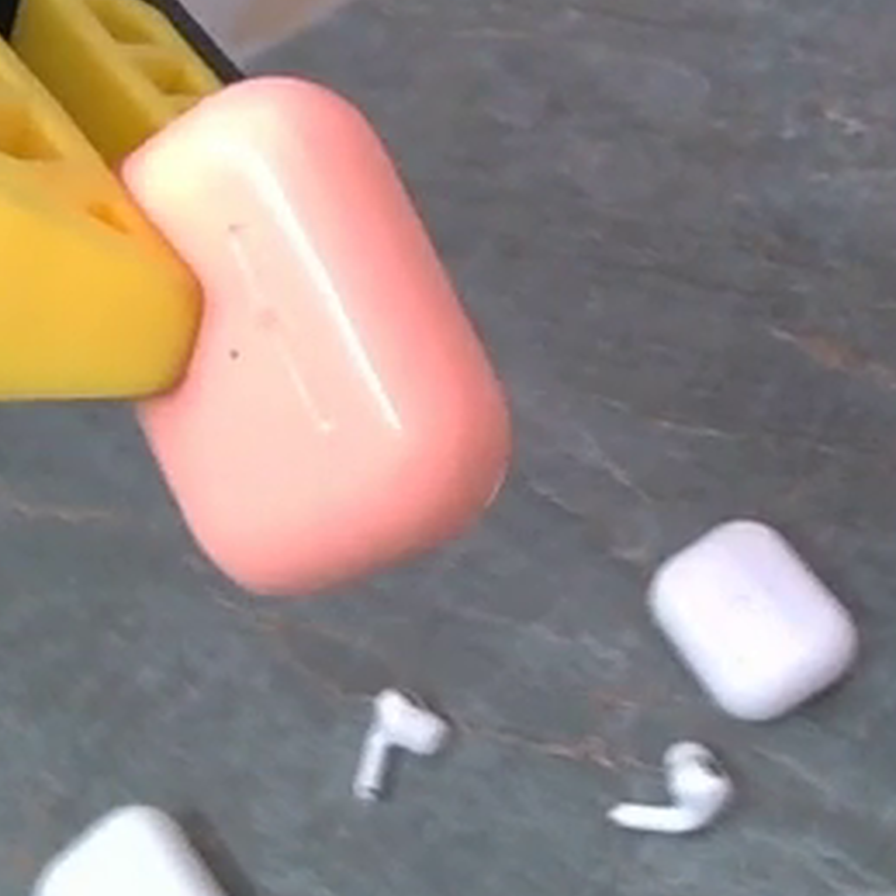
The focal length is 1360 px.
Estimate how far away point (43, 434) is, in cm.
54.1
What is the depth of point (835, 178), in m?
0.533
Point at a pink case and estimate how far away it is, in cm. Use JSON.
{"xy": [330, 441], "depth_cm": 15.3}
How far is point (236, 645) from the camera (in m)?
0.444
